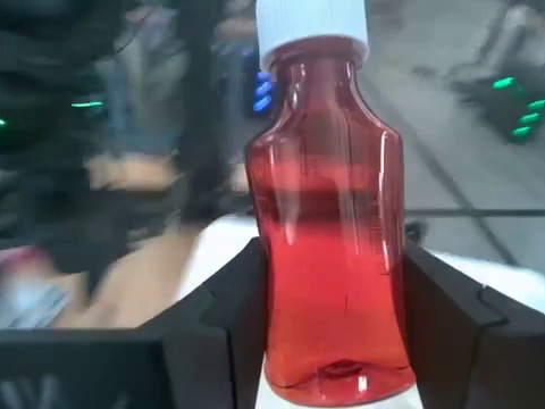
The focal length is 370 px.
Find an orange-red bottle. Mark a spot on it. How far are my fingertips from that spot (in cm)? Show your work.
Where the fingertips would meet: pixel (324, 262), depth ≈ 10.9 cm
Orange-red bottle: pixel (326, 158), depth ≈ 8.8 cm
Forward = object depth - fingertip depth = 8.8 - 10.9 = -2.1 cm
Right of the fingertips ≈ -0.1 cm
Down from the fingertips ≈ -2.8 cm
Total distance = sqrt(forward^2 + right^2 + down^2) = sqrt((-2.1)^2 + (-0.1)^2 + (-2.8)^2) = 3.5 cm
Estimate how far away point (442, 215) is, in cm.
213.2
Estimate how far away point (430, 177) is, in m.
2.403
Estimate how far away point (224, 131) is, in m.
0.575
